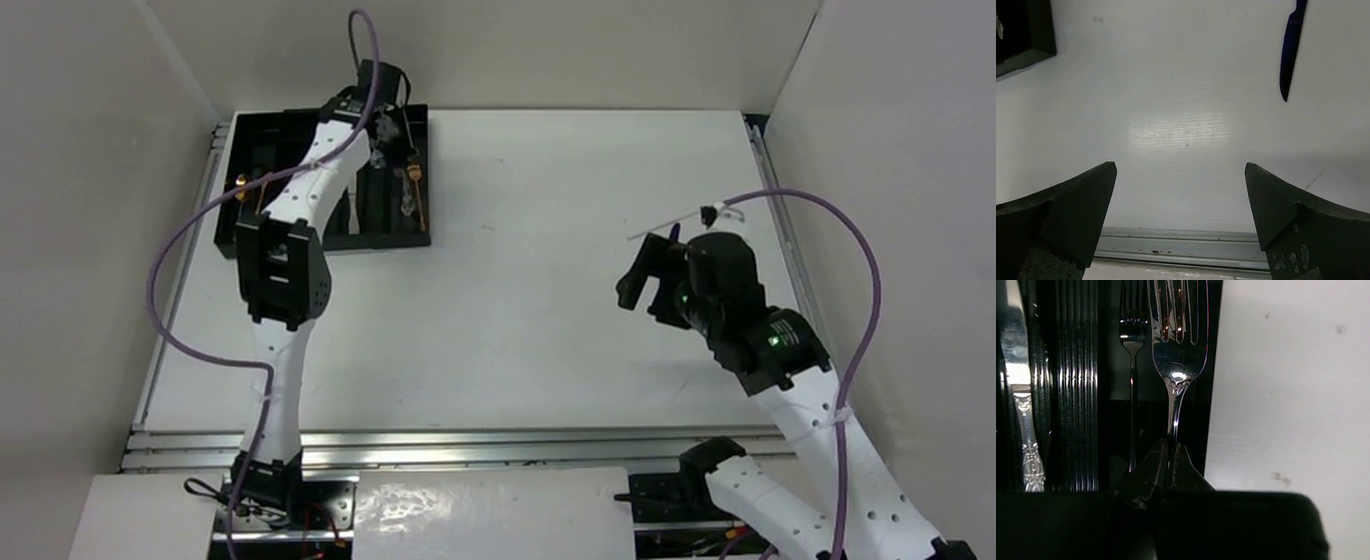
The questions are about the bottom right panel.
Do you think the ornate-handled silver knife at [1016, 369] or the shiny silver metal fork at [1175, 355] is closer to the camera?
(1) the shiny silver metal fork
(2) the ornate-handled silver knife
1
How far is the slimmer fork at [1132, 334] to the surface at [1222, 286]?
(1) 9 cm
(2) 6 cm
1
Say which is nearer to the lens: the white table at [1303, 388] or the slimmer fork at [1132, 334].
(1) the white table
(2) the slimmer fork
2
